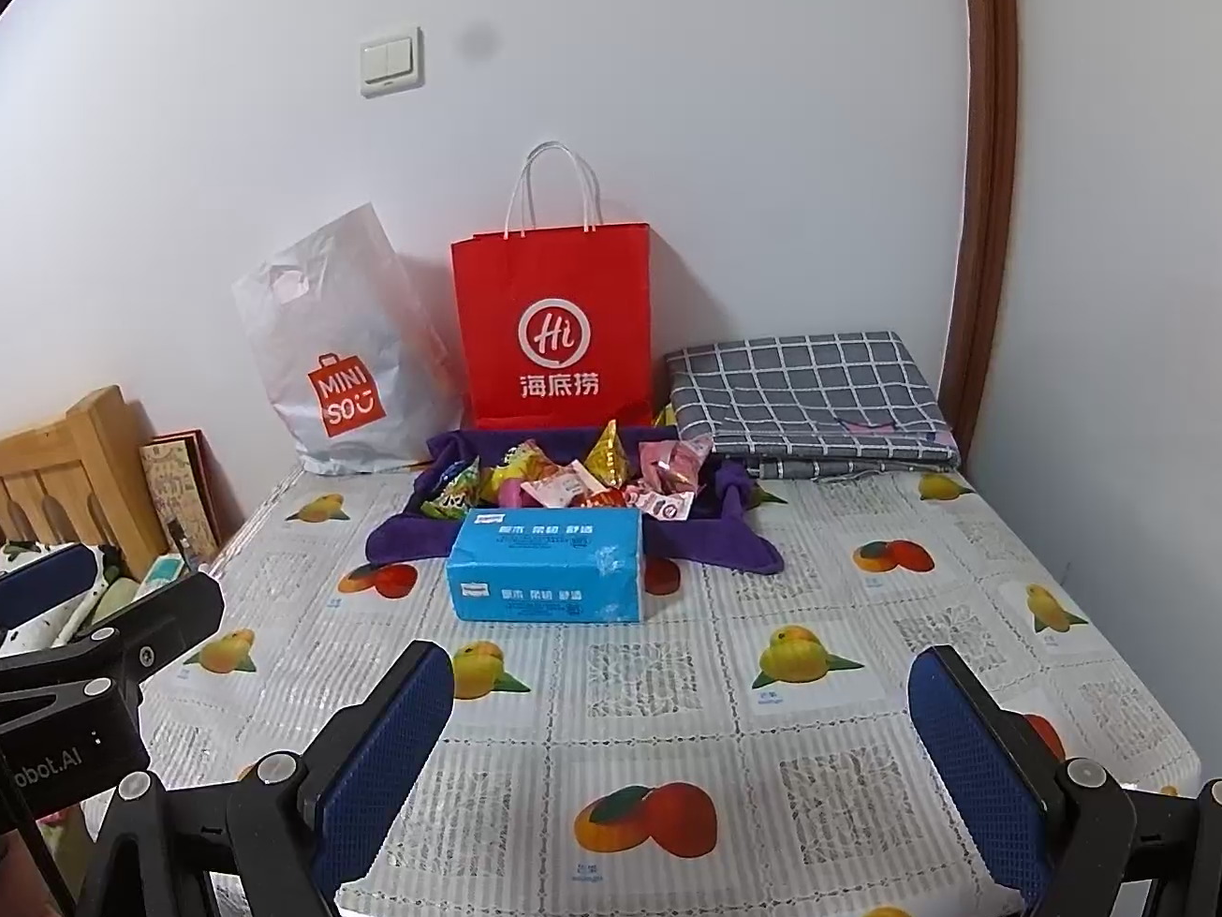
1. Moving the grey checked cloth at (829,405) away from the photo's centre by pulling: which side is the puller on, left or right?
Right.
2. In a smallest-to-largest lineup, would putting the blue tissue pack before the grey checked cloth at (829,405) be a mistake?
No.
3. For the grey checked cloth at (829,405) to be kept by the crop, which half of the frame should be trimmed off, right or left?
Left.
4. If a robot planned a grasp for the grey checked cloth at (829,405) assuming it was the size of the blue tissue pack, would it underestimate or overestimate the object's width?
Underestimate.
